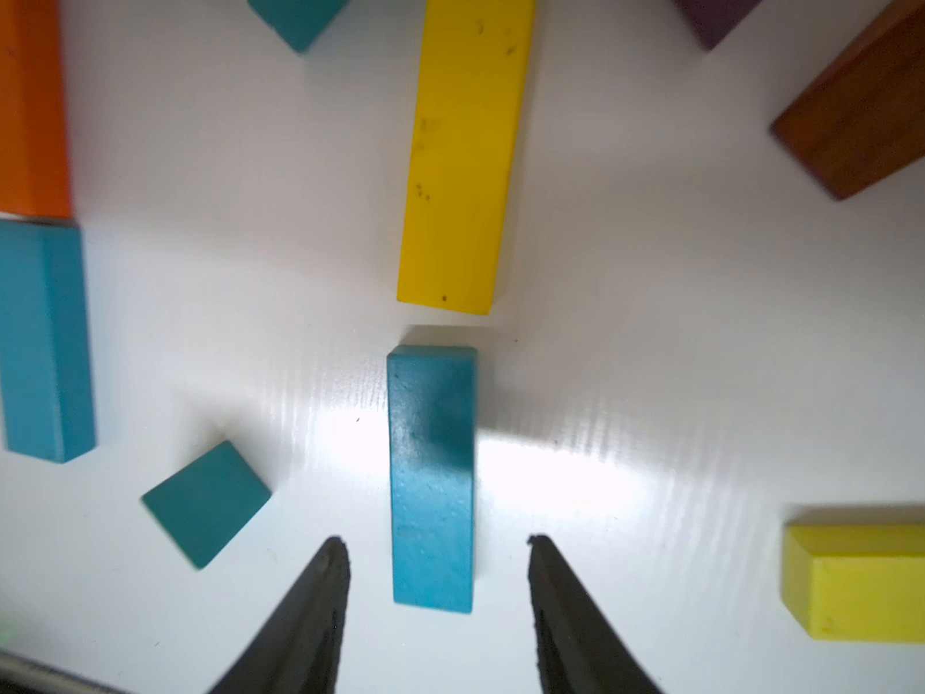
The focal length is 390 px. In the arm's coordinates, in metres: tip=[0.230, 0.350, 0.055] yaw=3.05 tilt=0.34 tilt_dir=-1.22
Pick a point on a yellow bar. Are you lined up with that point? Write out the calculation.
Yellow bar: at (476, 32)
Where the gripper would land: (452, 479)
Offset right in the picture ≈ 0.005 m
Offset up in the picture ≈ 0.128 m
Picture right, in the arm's axes = (cos(yaw), sin(yaw)) = (cos(3.05), sin(3.05)) = (-0.996, 0.091)
Picture up, in the arm's axes = (-sin(yaw), cos(yaw)) = (-0.091, -0.996)
Move = offset right × picture right + offset up × picture up = 0.005 × (-0.996, 0.091) + 0.128 × (-0.091, -0.996) = (-0.017, -0.127) m
New position = tip + move = (0.230, 0.350) + (-0.017, -0.127) = (0.213, 0.223) m
Distance to move = √((-0.017)² + (-0.127)²) = 0.128 m
Lined up (within 0.02 m)? 0.128 ≥ 0.02, so no
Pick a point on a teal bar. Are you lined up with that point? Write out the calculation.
Teal bar: at (33, 254)
Where the gripper would land: (452, 479)
Offset right in the picture ≈ -0.159 m
Offset up in the picture ≈ 0.071 m
Picture right, in the arm's axes = (cos(yaw), sin(yaw)) = (cos(3.05), sin(3.05)) = (-0.996, 0.091)
Picture up, in the arm's axes = (-sin(yaw), cos(yaw)) = (-0.091, -0.996)
Move = offset right × picture right + offset up × picture up = -0.159 × (-0.996, 0.091) + 0.071 × (-0.091, -0.996) = (0.152, -0.085) m
New position = tip + move = (0.230, 0.350) + (0.152, -0.085) = (0.382, 0.265) m
Distance to move = √(0.152² + (-0.085)²) = 0.174 m
Lined up (within 0.02 m)? 0.174 ≥ 0.02, so no
